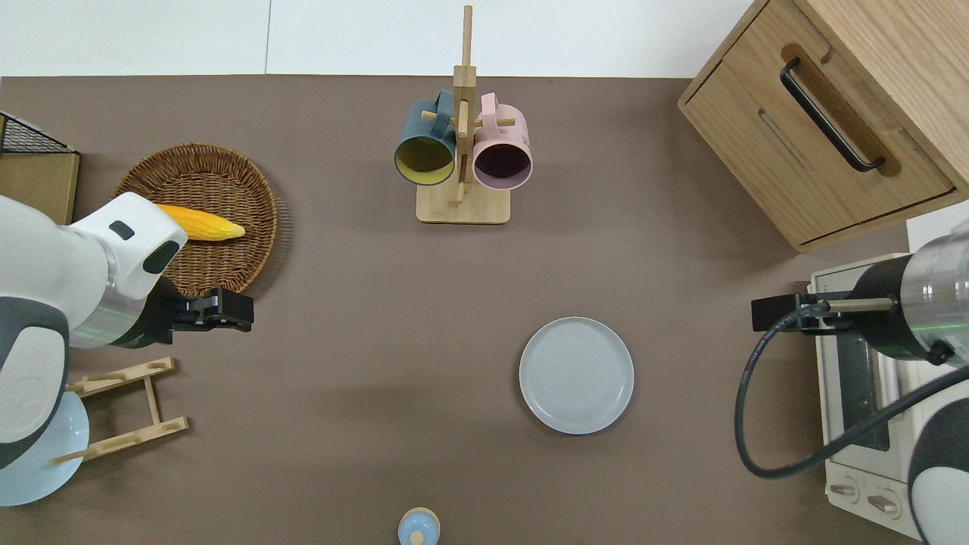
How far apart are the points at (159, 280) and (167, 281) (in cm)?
1.4
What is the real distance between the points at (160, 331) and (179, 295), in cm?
3.7
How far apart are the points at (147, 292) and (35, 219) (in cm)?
10.3
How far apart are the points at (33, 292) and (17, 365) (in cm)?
5.0
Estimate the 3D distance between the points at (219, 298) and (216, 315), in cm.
1.6
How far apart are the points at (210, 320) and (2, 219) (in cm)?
23.6
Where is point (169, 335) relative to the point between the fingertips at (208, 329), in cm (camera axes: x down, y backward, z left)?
0.7, 0.2, 4.3
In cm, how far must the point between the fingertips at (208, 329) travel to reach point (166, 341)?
4.5
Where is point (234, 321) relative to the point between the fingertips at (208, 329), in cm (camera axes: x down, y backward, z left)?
-1.4, 4.8, -5.2
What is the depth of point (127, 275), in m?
0.402
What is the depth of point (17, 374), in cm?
30.7
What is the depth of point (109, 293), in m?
0.391
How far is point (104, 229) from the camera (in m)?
0.414
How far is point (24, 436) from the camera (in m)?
0.319
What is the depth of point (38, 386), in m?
0.324
